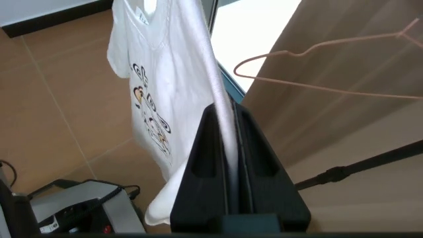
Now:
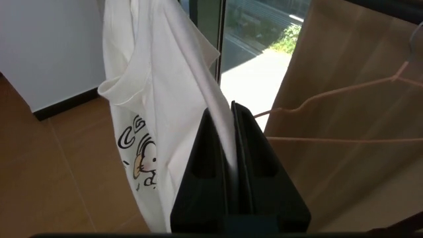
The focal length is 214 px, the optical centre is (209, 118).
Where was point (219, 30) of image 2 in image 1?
out of view
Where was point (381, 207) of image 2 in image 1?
[346, 151]
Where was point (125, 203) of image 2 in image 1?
[111, 131]
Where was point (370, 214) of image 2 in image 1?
[336, 157]
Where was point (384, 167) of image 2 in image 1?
[361, 118]
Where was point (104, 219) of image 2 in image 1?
[91, 144]
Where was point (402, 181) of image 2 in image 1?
[372, 131]
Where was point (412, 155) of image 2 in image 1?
[387, 110]
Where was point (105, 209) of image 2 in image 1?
[92, 135]
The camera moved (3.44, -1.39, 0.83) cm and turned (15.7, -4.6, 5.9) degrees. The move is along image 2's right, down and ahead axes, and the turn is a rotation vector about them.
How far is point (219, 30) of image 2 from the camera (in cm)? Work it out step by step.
Same point in image 1: out of view, so can't triangulate
Depth by eye ≈ 118.9 cm
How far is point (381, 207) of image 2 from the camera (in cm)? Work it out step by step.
Same point in image 1: (346, 151)
Lens distortion: small
Without the rotation = (346, 151) rotated by (-15.7, 4.6, -5.9) degrees = (390, 201)
Parallax in x = 390 - 381 = 9 px, too small to triangulate
Depth by eye ≈ 60.4 cm
